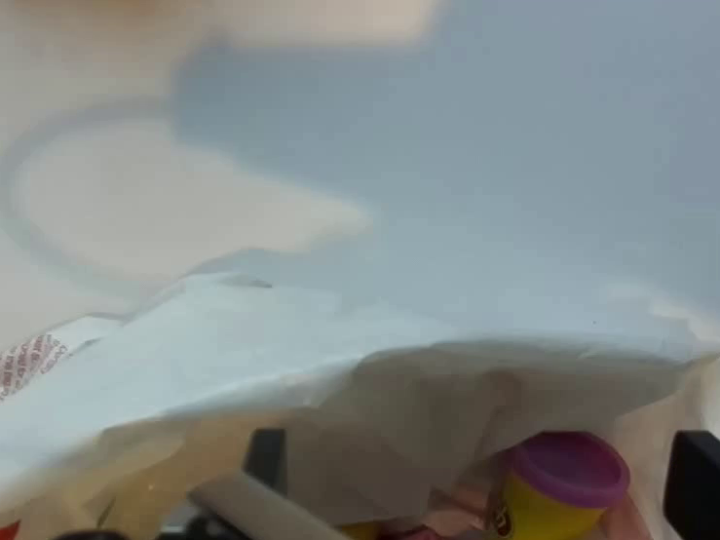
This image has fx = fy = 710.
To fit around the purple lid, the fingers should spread 0.040m.
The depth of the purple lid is 0.269m.
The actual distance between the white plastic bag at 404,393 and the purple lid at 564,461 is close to 0.074m.
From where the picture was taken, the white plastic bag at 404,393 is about 0.241m away.
